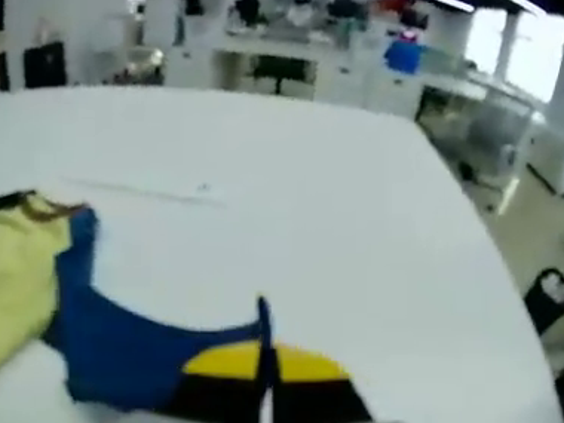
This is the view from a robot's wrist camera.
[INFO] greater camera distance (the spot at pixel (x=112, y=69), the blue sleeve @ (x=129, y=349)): spot at pixel (x=112, y=69)
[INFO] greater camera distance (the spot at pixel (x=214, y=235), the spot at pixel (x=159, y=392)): spot at pixel (x=214, y=235)
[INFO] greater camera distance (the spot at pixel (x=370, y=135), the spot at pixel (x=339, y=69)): spot at pixel (x=339, y=69)
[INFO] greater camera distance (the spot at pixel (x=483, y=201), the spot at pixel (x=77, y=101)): spot at pixel (x=483, y=201)
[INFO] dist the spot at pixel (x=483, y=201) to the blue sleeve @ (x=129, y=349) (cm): 271.5
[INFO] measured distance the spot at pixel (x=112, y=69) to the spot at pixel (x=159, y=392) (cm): 313.1
